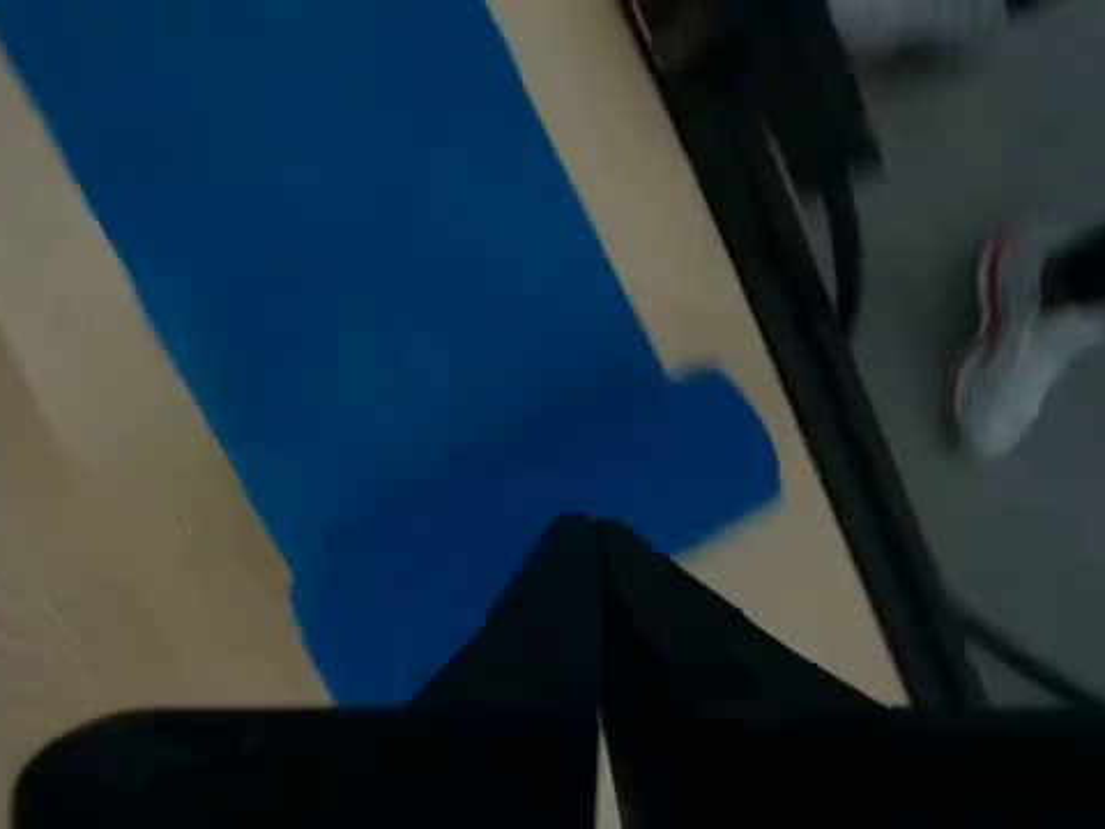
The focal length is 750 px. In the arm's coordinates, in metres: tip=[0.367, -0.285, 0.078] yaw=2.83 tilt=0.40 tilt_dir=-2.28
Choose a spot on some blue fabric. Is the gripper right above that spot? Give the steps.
Blue fabric: pixel (305, 141)
Going straight down, the gripper lands at: (522, 505)
Error right in the picture ≈ -0.051 m
Error up in the picture ≈ 0.083 m
Picture right, in the arm's axes = (cos(yaw), sin(yaw)) = (cos(2.83), sin(2.83)) = (-0.952, 0.307)
Picture up, in the arm's axes = (-sin(yaw), cos(yaw)) = (-0.307, -0.952)
Move = error right × picture right + error up × picture up = -0.051 × (-0.952, 0.307) + 0.083 × (-0.307, -0.952) = (0.023, -0.095) m
New position = tip + move = (0.367, -0.285) + (0.023, -0.095) = (0.390, -0.380) m
Length of the move = √(0.023² + (-0.095)²) = 0.098 m
Lined up (within 0.02 m)? 0.098 ≥ 0.02, so no
